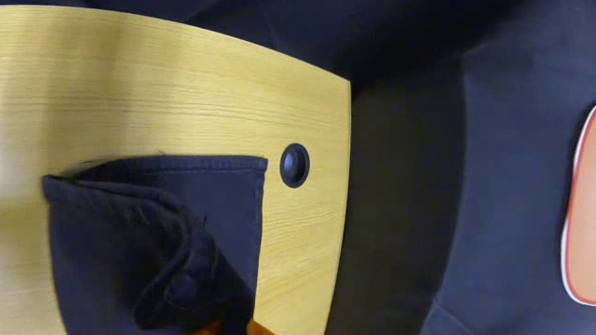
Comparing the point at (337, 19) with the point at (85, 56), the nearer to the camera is the point at (85, 56).
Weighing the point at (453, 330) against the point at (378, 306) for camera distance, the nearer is the point at (453, 330).
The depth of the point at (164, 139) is 0.228 m.
